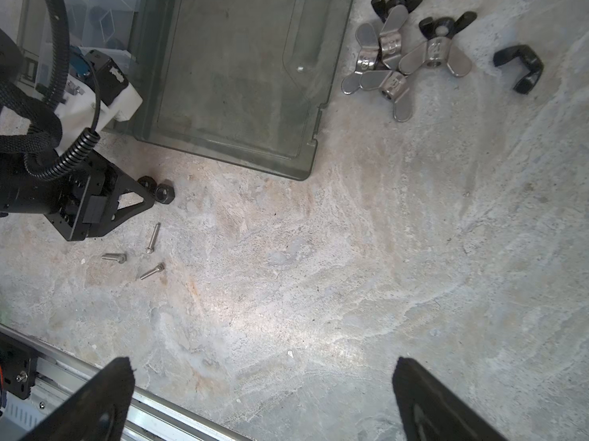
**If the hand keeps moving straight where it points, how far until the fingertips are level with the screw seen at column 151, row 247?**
22.3 centimetres more.

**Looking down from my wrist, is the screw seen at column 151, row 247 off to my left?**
yes

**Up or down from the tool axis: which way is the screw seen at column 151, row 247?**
You'd move down.

